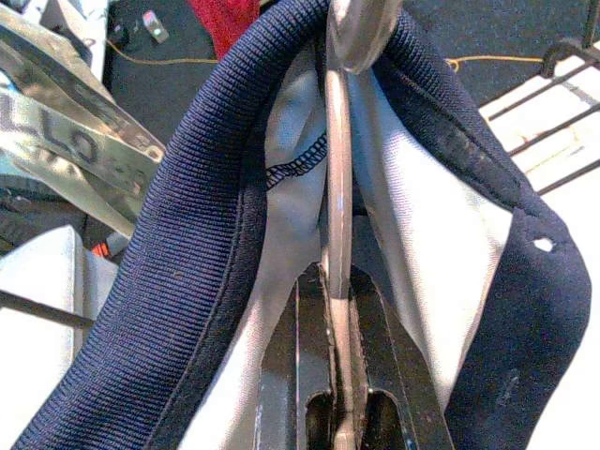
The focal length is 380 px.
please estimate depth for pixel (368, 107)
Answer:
3.9 in
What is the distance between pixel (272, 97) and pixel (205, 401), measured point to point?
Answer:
3.1 in
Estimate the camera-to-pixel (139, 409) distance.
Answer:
3.6 in
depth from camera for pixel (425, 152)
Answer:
4.2 in
